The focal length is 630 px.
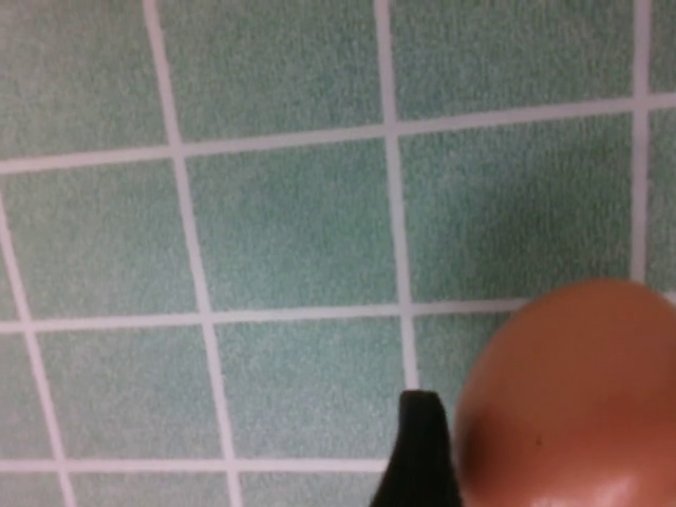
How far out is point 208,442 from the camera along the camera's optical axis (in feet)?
0.553

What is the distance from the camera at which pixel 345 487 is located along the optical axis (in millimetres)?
166

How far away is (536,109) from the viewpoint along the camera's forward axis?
0.433 ft

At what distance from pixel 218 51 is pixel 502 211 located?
2.78 inches

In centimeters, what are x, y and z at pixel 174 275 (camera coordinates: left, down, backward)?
(3.8, 0.3, -15.6)

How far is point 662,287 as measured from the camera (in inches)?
5.49

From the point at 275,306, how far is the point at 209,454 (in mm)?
47

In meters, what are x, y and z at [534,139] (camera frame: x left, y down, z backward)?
(-0.043, -0.026, -0.134)

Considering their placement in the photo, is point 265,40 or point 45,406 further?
point 45,406

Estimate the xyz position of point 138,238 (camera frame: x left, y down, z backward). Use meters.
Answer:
(0.046, -0.006, -0.154)

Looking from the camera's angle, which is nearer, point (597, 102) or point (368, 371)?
point (597, 102)

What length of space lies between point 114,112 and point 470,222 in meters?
0.084

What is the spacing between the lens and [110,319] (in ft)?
0.531

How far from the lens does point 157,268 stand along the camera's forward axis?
0.156 meters

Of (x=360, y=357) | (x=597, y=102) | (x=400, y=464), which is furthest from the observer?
(x=360, y=357)

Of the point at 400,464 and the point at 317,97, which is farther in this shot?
the point at 317,97

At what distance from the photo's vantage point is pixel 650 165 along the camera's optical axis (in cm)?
13.2

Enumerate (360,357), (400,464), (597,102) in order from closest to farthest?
(400,464)
(597,102)
(360,357)

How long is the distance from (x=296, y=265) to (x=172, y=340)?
0.039 metres

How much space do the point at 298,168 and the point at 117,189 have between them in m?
0.044

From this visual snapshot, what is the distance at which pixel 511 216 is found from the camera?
5.48 inches

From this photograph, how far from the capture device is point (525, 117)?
133 millimetres

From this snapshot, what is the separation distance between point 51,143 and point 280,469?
9.9 centimetres
